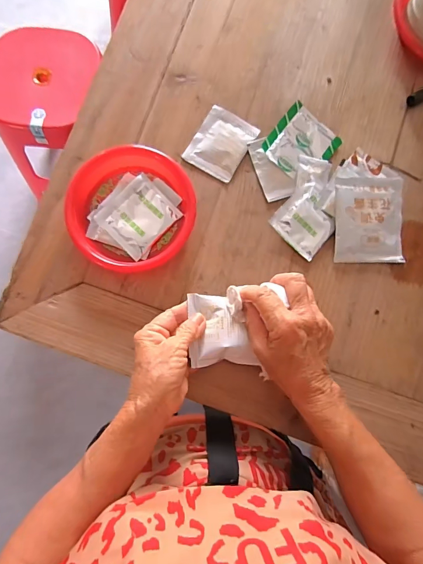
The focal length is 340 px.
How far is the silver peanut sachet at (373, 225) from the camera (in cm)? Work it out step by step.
Edges: (368, 177), (368, 263)
Physical size ≈ 9.8 cm
Size in the image = 263 − 177 = 86 px
Distance from the camera = focal length × physical size ÷ size in the image = 340 × 9.8 ÷ 86 = 38.7 cm
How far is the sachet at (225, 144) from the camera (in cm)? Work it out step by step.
Edges: (237, 116), (203, 171)
Physical size ≈ 7.8 cm
Size in the image = √((237 − 203)² + (171 − 116)²) = 65 px
Distance from the camera = focal length × physical size ÷ size in the image = 340 × 7.8 ÷ 65 = 40.8 cm
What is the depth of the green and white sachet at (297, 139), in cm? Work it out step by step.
Edges: (281, 117), (329, 161)
Physical size ≈ 7.6 cm
Size in the image = √((329 − 281)² + (161 − 117)²) = 65 px
Distance from the camera = focal length × physical size ÷ size in the image = 340 × 7.6 ÷ 65 = 39.8 cm
